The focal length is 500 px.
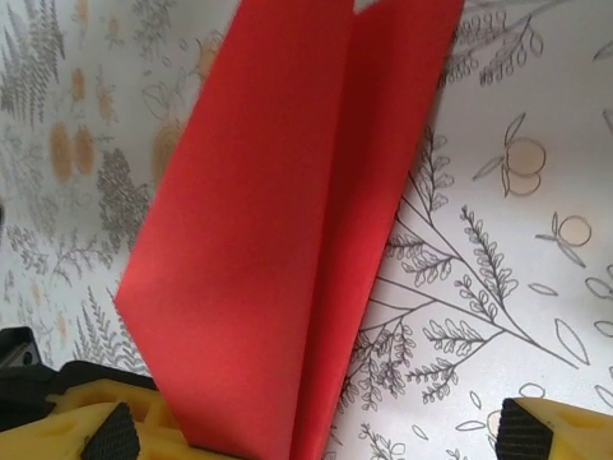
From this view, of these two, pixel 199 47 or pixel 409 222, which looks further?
pixel 199 47

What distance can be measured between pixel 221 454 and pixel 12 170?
1.231 feet

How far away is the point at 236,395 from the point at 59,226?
10.87 inches

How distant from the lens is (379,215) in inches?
5.55

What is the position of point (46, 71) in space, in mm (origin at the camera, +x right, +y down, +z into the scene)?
(-176, -107, 336)

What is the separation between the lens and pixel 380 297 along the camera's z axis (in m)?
0.153

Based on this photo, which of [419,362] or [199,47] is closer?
[419,362]

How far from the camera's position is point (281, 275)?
4.78 inches

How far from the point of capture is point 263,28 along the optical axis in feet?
0.339

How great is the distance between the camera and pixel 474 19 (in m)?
0.122

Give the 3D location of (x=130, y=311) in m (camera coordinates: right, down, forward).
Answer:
(-0.042, 0.020, 0.120)

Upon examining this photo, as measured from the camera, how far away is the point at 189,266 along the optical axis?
0.115m

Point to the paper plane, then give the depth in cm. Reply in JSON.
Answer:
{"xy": [283, 235], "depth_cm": 11.8}

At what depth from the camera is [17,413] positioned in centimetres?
14.2

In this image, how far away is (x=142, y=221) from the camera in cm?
26.1

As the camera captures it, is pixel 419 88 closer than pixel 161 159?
Yes

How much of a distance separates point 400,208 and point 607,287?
57 millimetres

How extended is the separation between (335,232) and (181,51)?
0.396ft

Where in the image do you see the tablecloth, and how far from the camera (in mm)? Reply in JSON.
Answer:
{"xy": [565, 120], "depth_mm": 110}
